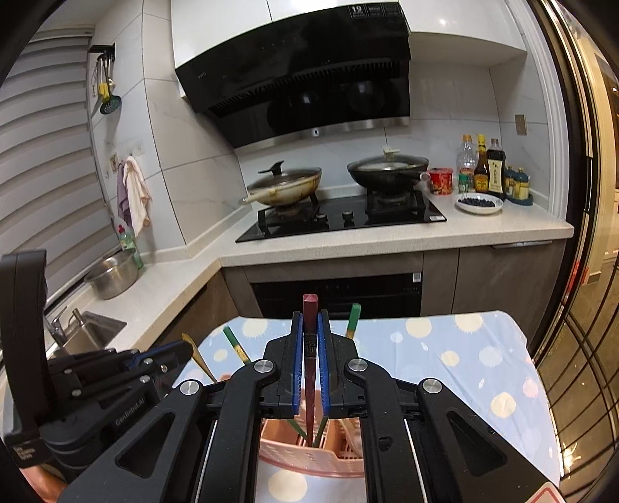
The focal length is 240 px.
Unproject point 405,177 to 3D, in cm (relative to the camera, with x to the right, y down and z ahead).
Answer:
(32.1, -28.1, 73.6)

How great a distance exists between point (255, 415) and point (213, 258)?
79.9cm

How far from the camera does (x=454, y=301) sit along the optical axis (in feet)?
2.31

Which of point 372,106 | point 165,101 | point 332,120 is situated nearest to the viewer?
point 165,101

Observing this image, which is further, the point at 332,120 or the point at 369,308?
the point at 332,120

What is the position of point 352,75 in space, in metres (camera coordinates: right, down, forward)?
(0.162, -0.724, 0.725)

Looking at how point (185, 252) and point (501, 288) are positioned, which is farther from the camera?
point (185, 252)

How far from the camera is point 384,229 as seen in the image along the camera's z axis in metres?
0.72

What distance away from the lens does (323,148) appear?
3.582 ft

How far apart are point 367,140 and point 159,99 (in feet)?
3.09

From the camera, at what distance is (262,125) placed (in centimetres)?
98.8

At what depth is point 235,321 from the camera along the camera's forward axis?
533mm

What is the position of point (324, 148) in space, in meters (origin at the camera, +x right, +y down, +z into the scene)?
(0.067, -0.548, 1.093)

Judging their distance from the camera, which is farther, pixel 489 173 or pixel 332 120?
pixel 332 120

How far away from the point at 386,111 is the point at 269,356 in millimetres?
1101

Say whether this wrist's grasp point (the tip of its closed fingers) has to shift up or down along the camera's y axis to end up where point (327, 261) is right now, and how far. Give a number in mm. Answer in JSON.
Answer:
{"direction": "up", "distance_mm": 33}

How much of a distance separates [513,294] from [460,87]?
0.98 meters

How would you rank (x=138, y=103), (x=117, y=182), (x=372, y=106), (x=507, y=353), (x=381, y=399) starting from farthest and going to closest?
(x=372, y=106)
(x=117, y=182)
(x=138, y=103)
(x=507, y=353)
(x=381, y=399)

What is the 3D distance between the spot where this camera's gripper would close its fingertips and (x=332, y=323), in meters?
0.35

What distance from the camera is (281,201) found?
34.91 inches

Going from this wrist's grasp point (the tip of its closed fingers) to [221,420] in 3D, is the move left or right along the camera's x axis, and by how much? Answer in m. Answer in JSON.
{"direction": "left", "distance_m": 0.026}

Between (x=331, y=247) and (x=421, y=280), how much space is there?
306 millimetres

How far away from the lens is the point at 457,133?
89.7 cm

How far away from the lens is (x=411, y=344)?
0.39m

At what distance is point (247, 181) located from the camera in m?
1.26

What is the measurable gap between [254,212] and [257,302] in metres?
0.57

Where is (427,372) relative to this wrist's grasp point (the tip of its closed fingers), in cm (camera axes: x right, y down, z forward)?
(18.9, 14.5, 19.8)
